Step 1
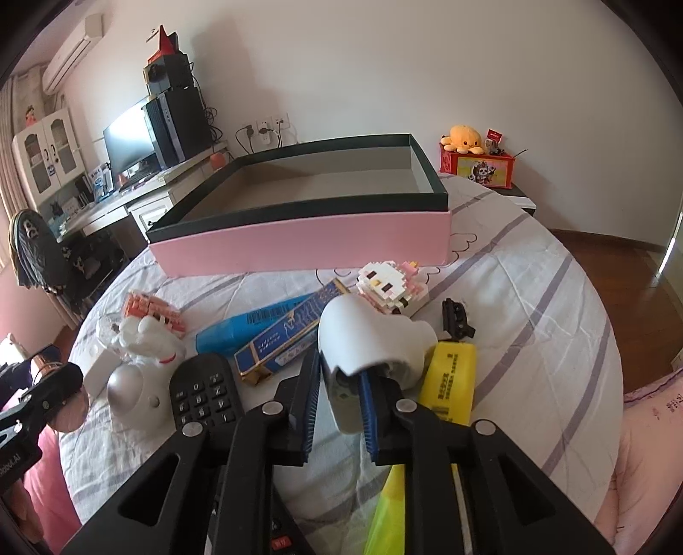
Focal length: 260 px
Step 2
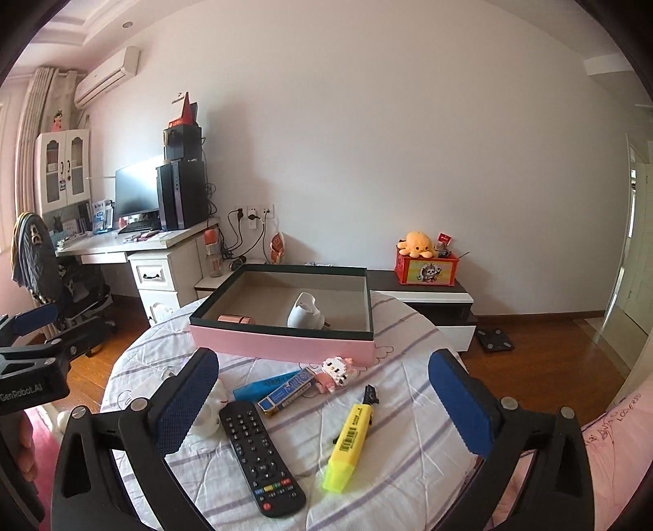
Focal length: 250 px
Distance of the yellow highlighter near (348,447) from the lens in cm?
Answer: The yellow highlighter near (348,447) sits about 20.3 centimeters away.
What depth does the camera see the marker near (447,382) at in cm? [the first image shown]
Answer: Depth: 9.8 centimeters.
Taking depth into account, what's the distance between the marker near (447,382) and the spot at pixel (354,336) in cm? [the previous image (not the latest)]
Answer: Just about 4.4 centimeters.
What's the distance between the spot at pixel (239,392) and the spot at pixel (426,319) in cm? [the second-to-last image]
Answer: It's about 12.1 centimeters.
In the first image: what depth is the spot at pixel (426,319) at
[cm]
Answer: About 15.7 centimeters from the camera.
